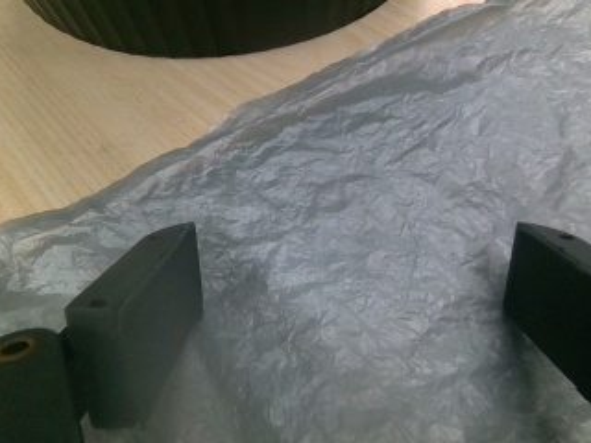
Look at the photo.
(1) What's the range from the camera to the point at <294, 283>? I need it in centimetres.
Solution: 11.5 centimeters
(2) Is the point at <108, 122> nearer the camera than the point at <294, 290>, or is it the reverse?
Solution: The point at <294, 290>
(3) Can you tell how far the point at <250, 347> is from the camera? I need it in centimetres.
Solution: 10.7 centimeters
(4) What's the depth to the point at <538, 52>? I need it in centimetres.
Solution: 15.7 centimeters
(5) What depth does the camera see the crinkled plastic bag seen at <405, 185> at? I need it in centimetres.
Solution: 12.6 centimeters
